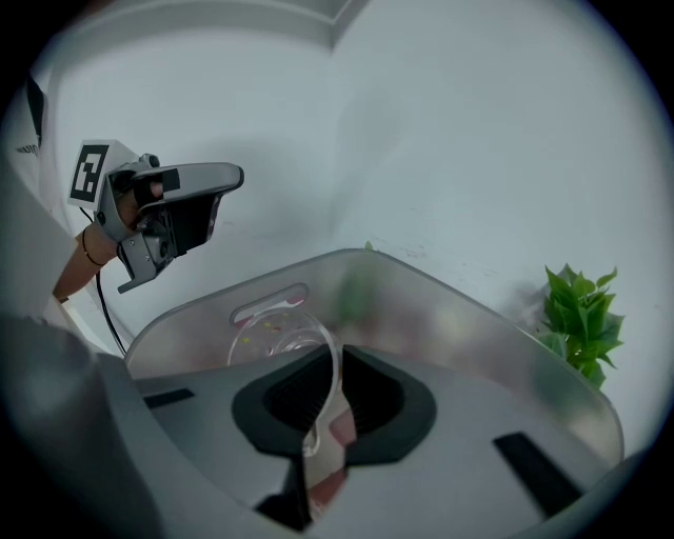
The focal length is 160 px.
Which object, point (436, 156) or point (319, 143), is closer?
point (436, 156)

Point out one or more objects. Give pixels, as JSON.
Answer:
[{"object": "cup", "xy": [268, 333]}]

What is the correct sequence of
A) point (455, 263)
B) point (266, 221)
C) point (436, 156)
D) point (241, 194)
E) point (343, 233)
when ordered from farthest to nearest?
1. point (343, 233)
2. point (266, 221)
3. point (241, 194)
4. point (455, 263)
5. point (436, 156)

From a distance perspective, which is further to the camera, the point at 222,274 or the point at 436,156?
the point at 222,274

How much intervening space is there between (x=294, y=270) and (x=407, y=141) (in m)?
0.401

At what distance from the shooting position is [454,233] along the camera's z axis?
0.990ft

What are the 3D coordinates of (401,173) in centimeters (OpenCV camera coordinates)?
(16.1, -24.0, 35.2)

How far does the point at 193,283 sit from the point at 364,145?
69.2 cm

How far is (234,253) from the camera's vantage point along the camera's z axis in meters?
0.477

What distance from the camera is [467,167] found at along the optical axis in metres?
0.231

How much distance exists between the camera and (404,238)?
41.3 centimetres

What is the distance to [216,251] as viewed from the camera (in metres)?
0.437

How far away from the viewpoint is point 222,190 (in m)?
0.122

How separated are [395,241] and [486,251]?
0.235m

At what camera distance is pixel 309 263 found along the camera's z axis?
6.28 inches

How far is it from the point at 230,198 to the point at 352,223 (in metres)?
0.413

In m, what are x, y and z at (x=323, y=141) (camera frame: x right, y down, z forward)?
(-0.051, -0.454, 0.482)

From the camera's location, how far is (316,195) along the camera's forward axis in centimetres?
57.1
